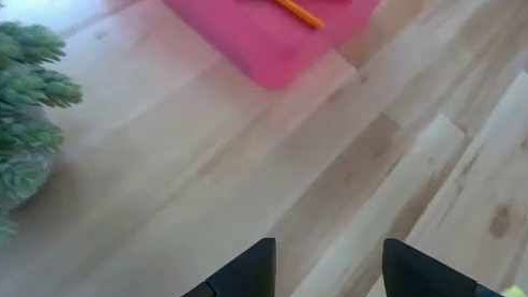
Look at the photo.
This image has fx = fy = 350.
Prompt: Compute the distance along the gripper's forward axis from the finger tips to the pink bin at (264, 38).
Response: 18.7 cm

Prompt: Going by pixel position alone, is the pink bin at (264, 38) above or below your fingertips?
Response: above

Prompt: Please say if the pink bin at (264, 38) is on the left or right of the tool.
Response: left

